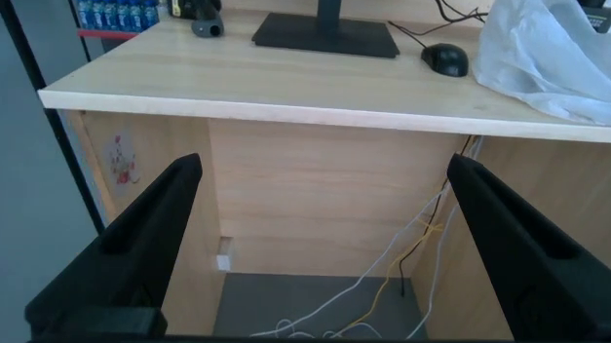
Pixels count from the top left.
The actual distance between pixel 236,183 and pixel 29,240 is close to 1055 mm.
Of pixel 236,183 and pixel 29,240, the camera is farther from pixel 29,240.
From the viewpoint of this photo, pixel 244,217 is 952 mm away.
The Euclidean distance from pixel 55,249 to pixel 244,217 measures 909 mm.
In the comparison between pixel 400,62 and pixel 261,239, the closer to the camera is pixel 400,62.
